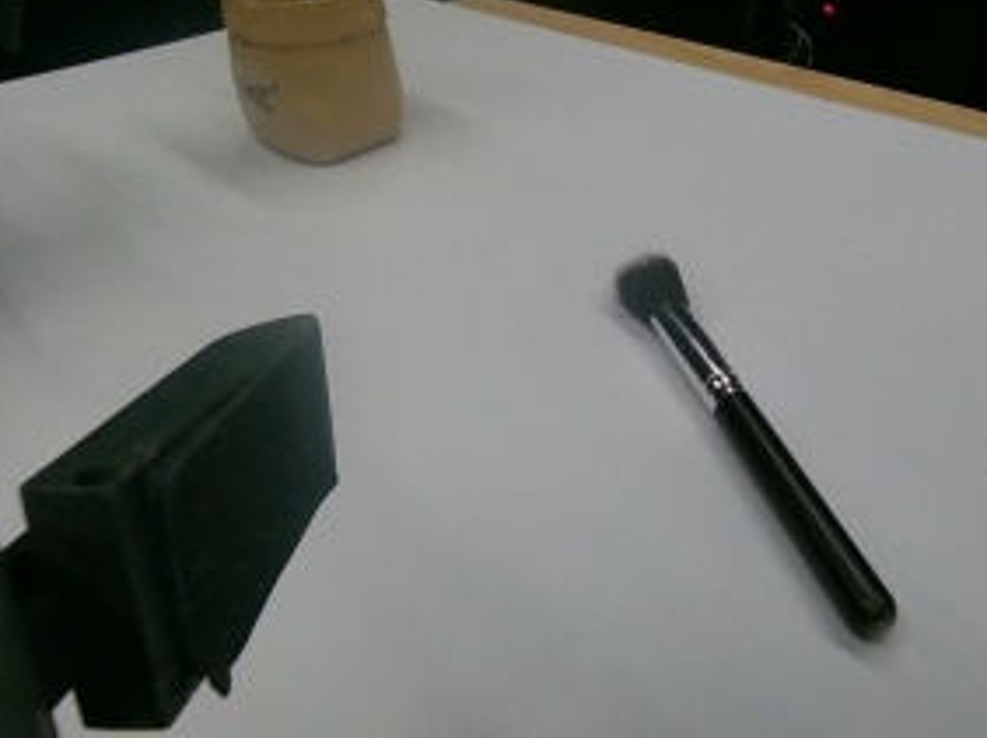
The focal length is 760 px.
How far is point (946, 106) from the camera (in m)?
0.469
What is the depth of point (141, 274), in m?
0.290
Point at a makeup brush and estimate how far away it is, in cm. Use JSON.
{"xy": [649, 278], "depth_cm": 25.6}
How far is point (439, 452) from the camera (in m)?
0.214
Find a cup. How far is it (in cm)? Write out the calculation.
Location: (313, 68)
Edges: (233, 76), (390, 45)
Size in the image = √((390 − 233)² + (76 − 45)²) = 160 px
True size ≈ 7.6 cm
Distance = focal length × true size ÷ size in the image = 760 × 7.6 ÷ 160 = 36.1 cm
